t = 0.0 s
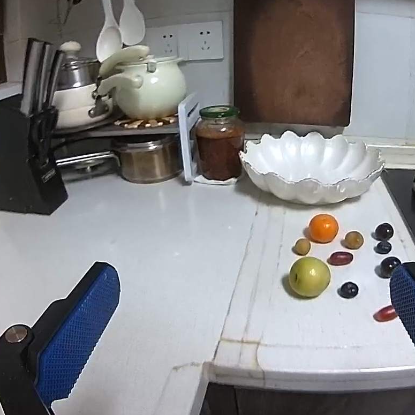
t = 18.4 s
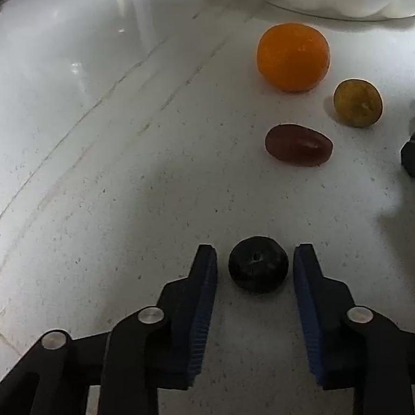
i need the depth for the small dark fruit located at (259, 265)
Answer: About 11.7 centimetres from the camera.
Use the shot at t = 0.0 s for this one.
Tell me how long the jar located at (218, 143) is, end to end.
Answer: Maybe 16.0 centimetres.
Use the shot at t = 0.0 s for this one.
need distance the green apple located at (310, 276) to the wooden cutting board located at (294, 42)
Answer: That's roughly 51.6 centimetres.
